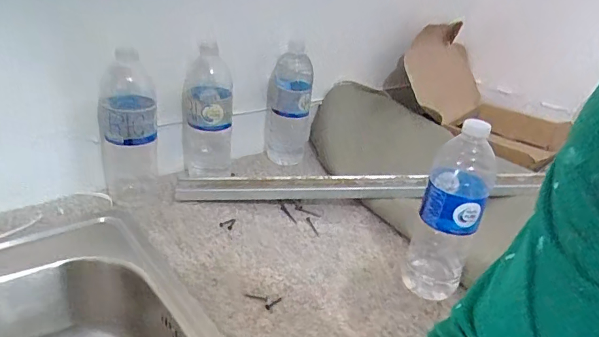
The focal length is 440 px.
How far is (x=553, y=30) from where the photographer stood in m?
1.21

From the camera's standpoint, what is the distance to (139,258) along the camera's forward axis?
2.030 ft

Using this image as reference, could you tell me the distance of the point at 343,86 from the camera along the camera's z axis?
101.5 cm

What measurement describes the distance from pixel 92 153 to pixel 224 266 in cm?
32.4

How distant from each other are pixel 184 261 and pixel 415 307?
0.33 m

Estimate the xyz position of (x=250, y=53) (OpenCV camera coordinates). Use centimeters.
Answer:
(-9.9, -23.4, 89.0)

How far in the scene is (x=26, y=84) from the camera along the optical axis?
0.65m

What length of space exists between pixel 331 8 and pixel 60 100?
0.59 m

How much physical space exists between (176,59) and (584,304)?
64.1cm

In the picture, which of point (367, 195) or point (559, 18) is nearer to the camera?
point (367, 195)

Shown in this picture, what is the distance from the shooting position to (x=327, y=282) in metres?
0.62

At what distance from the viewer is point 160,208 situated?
2.391 ft

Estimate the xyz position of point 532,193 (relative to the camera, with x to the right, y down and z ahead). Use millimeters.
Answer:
(431, 47, 812)

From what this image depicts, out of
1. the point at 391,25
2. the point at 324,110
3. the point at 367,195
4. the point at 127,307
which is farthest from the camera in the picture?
the point at 391,25

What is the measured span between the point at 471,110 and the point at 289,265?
2.657 ft

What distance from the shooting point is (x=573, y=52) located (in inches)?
46.92

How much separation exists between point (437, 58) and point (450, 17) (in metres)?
0.19

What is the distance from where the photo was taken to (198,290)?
576 millimetres

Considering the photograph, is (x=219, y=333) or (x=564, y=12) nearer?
(x=219, y=333)

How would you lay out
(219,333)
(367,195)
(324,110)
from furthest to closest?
(324,110)
(367,195)
(219,333)

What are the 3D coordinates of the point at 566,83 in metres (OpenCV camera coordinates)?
(0.735, -0.235, 1.209)

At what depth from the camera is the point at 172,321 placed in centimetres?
54.3

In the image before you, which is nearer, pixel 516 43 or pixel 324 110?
pixel 324 110
